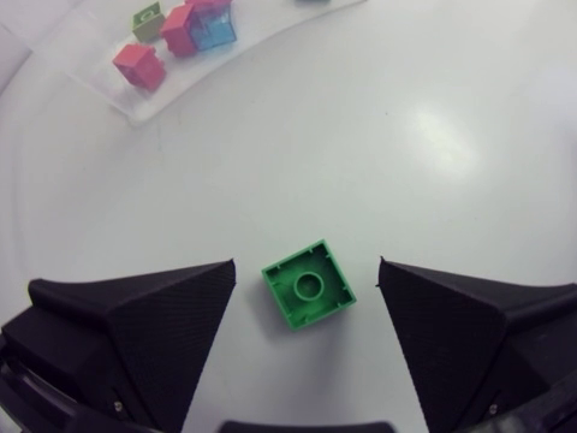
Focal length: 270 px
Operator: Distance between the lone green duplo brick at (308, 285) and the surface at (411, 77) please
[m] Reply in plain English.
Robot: I'd say 0.149 m.
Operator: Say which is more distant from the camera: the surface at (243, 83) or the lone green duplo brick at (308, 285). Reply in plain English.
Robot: The surface at (243, 83) is further away.
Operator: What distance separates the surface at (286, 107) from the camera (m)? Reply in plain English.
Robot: Looks like 0.159 m.
